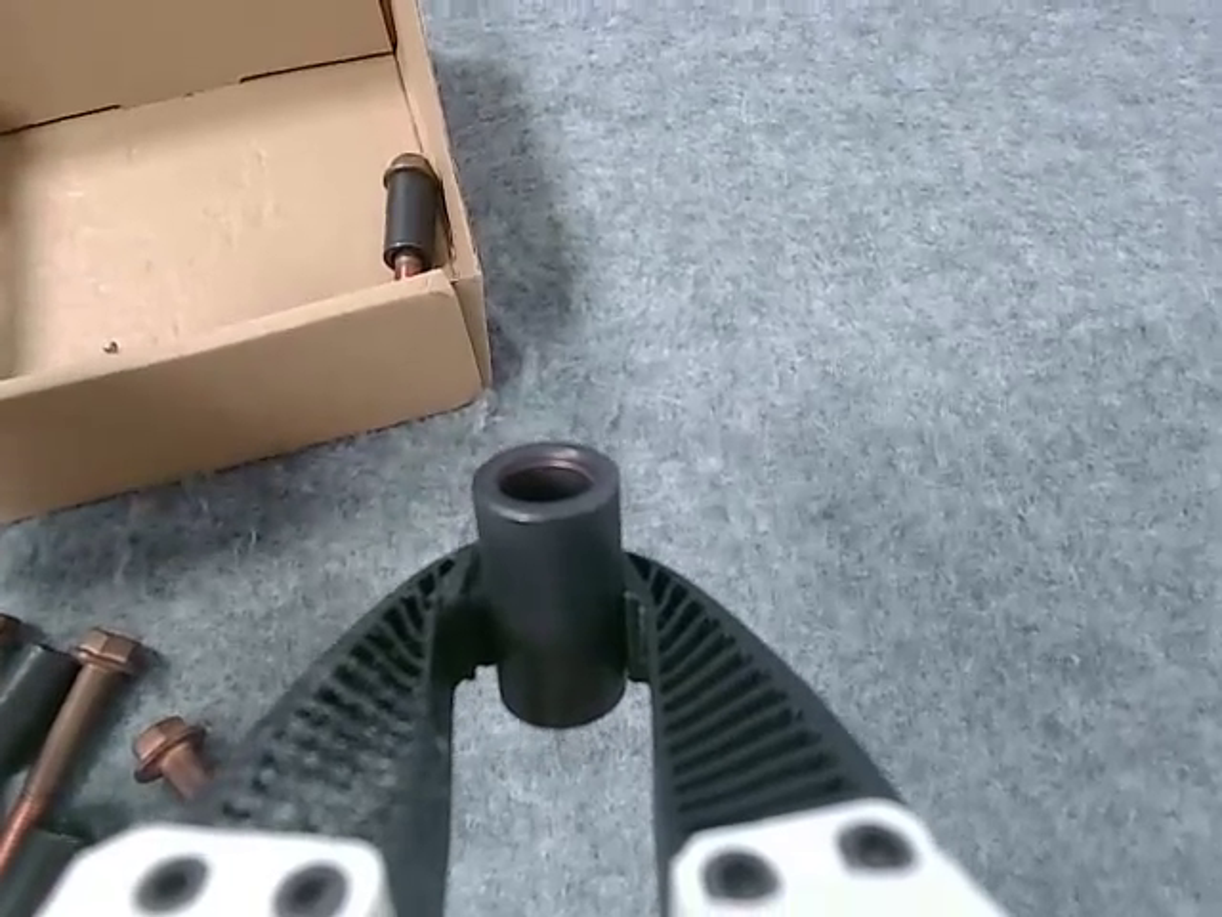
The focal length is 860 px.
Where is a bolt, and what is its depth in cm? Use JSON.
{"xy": [167, 753], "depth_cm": 23.2}
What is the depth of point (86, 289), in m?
0.30
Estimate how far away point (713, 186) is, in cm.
31.1
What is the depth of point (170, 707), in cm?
24.8
